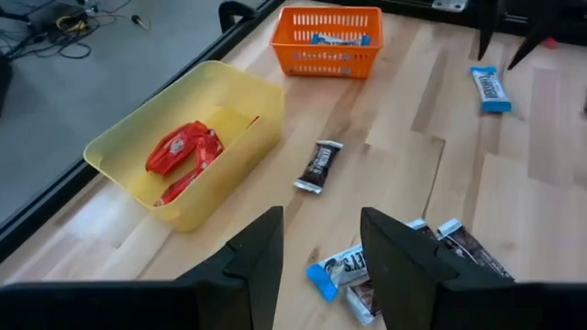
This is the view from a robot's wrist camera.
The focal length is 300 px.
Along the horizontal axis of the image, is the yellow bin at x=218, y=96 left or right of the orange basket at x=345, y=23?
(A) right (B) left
(B)

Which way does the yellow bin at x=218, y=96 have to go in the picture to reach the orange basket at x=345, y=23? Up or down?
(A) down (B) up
(B)

